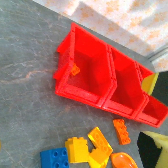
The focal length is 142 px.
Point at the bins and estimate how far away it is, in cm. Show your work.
Position in the image: (89, 61)
Edges: (59, 54), (164, 119)
Span in the image = sqrt((164 - 59)^2 + (119 - 54)^2) = 123 px
Real span: about 36.9 cm
Depth = focal length * real span / span in the image = 142 * 36.9 / 123 = 42.6 cm
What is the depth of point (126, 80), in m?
0.439
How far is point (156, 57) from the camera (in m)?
0.762
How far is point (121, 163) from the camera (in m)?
0.316
